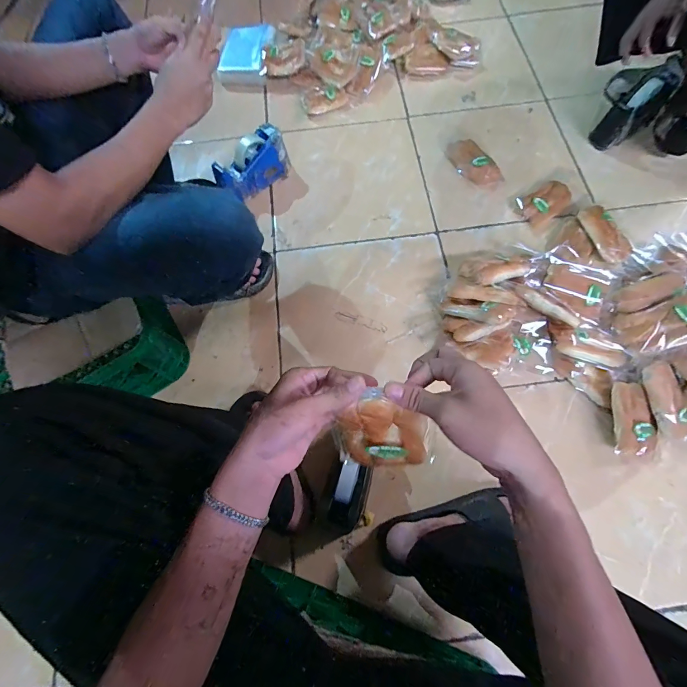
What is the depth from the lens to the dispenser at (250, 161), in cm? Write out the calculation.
Edges: (216, 184), (283, 139)
True size across the view ≈ 20.2 cm
Size in the image = √((283 − 216)² + (184 − 139)²) = 81 px
Focal length ≈ 350 px
Depth = focal length × true size ÷ size in the image = 350 × 20.2 ÷ 81 = 87.3 cm
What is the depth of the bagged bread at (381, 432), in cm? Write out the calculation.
Edges: (335, 426), (428, 426)
True size across the view ≈ 10.1 cm
Size in the image = 428 − 335 = 93 px
Depth = focal length × true size ÷ size in the image = 350 × 10.1 ÷ 93 = 38.0 cm
